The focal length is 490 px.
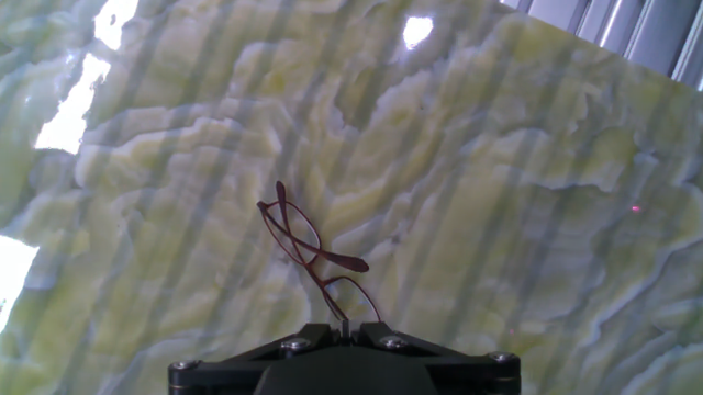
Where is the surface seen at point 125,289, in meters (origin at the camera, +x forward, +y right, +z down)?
(0.359, -0.165, 0.069)

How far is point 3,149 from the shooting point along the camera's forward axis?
0.358 metres

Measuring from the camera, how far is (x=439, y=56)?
363mm

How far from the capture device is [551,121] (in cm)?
36.4

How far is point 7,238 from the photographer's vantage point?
358 mm

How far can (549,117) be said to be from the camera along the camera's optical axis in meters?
0.364

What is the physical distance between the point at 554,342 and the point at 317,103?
0.245m

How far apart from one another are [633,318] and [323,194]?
244 mm

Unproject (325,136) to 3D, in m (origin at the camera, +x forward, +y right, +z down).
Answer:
(0.361, -0.021, -0.041)

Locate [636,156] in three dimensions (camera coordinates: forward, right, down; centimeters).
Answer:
(36.5, 20.6, -2.7)

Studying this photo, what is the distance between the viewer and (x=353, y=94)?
36.1cm

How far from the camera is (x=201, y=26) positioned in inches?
14.17

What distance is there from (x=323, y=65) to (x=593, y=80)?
198 mm

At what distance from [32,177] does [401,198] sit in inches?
10.49

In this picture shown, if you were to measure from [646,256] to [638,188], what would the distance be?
50 millimetres

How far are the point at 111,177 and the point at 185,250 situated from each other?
2.94 inches

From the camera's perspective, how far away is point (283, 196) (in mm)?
354

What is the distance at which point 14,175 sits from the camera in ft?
1.174
